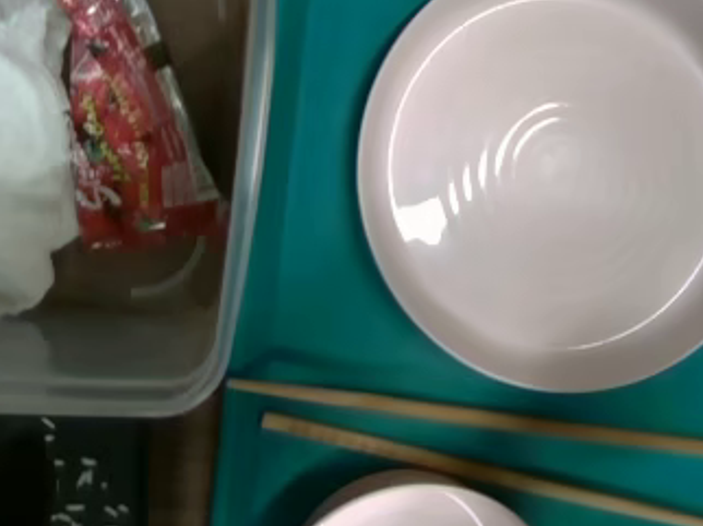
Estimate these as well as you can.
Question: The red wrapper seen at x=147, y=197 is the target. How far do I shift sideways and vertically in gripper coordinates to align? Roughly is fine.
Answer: 10 centimetres to the left and 5 centimetres down.

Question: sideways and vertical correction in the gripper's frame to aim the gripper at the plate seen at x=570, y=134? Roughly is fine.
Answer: 8 centimetres to the right and 4 centimetres down.

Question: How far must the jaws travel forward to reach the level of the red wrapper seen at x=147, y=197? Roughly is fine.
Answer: Approx. 18 centimetres.

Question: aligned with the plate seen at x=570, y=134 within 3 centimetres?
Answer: No.

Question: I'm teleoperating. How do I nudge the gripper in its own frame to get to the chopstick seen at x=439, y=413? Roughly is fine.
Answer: 2 centimetres to the right, 14 centimetres down and 17 centimetres forward.

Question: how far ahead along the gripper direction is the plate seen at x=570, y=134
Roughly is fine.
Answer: Approx. 23 centimetres.

